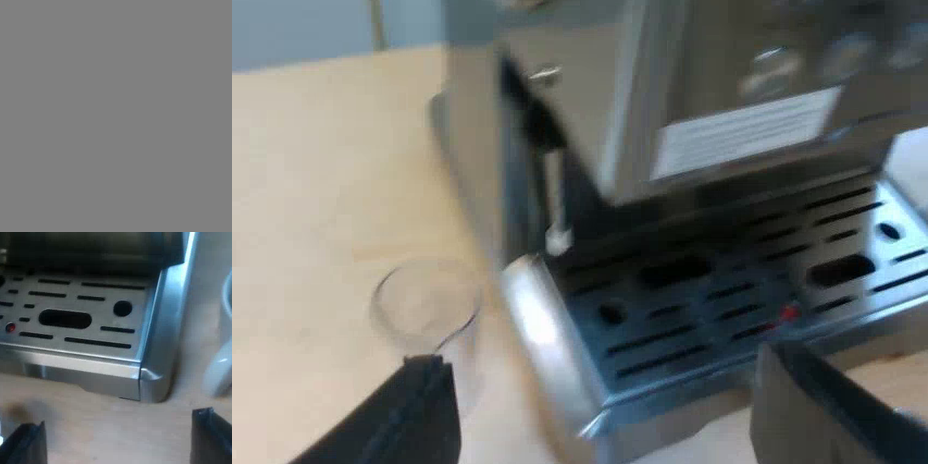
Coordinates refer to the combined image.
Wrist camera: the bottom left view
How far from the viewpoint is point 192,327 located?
40.2cm

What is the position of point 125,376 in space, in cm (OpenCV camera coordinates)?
(0.9, 2.6, 33.5)

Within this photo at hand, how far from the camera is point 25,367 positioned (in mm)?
371

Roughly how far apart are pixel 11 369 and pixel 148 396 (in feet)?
0.480

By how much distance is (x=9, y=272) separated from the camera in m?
0.408

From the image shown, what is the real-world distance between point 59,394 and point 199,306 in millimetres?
180

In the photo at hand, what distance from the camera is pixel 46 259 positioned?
404mm

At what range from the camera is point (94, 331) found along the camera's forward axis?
1.167 feet

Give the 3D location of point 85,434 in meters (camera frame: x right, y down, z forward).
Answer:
(-0.031, 0.088, 0.374)

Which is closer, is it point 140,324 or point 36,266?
point 140,324

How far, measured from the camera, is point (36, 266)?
0.403 meters

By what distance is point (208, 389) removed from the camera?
315 millimetres

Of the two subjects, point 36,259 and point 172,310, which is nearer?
point 172,310

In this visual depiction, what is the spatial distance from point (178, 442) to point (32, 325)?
184mm

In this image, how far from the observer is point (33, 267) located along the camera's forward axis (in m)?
0.404

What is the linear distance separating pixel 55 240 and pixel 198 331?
0.178 meters

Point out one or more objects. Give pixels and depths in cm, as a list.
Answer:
- drip tray [85, 370]: 34.6 cm

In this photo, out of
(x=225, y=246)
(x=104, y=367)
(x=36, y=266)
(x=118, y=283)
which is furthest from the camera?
(x=225, y=246)
